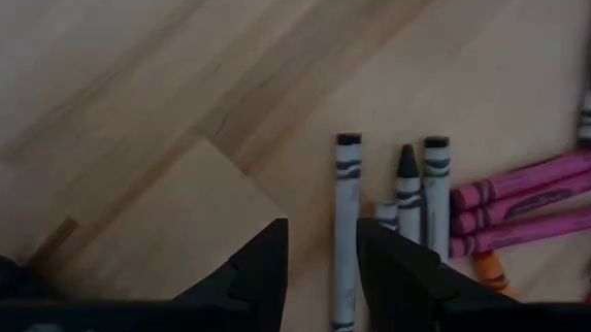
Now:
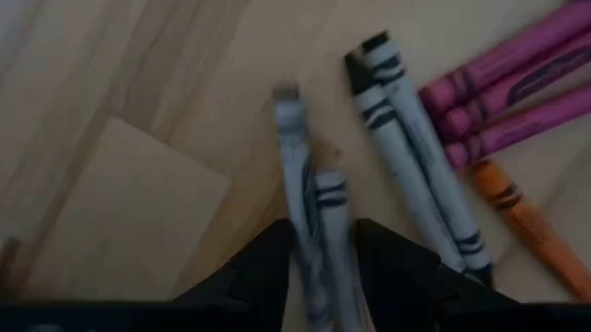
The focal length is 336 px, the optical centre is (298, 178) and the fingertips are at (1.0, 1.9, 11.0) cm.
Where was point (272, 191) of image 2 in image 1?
[317, 233]
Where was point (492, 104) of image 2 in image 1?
[492, 215]
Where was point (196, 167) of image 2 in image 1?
[261, 198]
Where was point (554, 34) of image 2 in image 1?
[550, 174]
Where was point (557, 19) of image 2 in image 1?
[556, 164]
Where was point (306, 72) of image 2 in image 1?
[370, 148]
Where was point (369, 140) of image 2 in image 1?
[397, 215]
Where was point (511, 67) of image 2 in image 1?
[517, 190]
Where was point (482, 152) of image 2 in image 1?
[475, 249]
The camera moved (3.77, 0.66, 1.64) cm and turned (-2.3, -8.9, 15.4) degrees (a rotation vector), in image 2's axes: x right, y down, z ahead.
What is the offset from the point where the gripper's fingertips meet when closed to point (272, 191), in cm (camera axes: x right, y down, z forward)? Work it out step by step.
Match in image 1: (317, 233)
Lens distortion: small
With the camera's turn undone = (317, 233) rotated by (2.3, 8.9, -15.4) degrees = (382, 206)
Parallax in x = 382 - 272 = 110 px
Pixels from centre = 382 - 298 = 84 px
Depth = (focal length * move right - pixels from centre * move ahead) / parallax = (336 * 3.77 - 84 * 1.64) / 110 = (1266.72 - 137.76) / 110 = 1128.96 / 110 = 10.3 cm
Right of the camera = (x - centre x) * depth / focal length = (272 - 298) * 10.3 / 336 = -0.8 cm
Down from the camera = (y - centre y) * depth / focal length = (191 - 178) * 10.3 / 336 = 0.4 cm
Offset = (right, down, depth) - fingertips = (-0.8, 0.4, 10.3) - (1.0, 1.9, 11.0) = (-1.8, -1.5, -0.7) cm
Is that point where the fingertips would close? maybe
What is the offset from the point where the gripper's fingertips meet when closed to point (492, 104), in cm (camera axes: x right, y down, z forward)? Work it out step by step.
Match in image 1: (492, 215)
Lens distortion: small
With the camera's turn undone = (492, 215) rotated by (2.3, 8.9, -15.4) degrees = (570, 139)
Parallax in x = 570 - 492 = 78 px
Pixels from centre = 570 - 298 = 272 px
Depth = (focal length * move right - pixels from centre * move ahead) / parallax = (336 * 3.77 - 272 * 1.64) / 78 = (1266.72 - 446.08) / 78 = 820.64 / 78 = 10.5 cm
Right of the camera = (x - centre x) * depth / focal length = (492 - 298) * 10.5 / 336 = 6.1 cm
Down from the camera = (y - centre y) * depth / focal length = (104 - 178) * 10.5 / 336 = -2.3 cm
Offset = (right, down, depth) - fingertips = (6.1, -2.3, 10.5) - (1.0, 1.9, 11.0) = (5.1, -4.2, -0.5) cm
Is that point where the fingertips would close? no
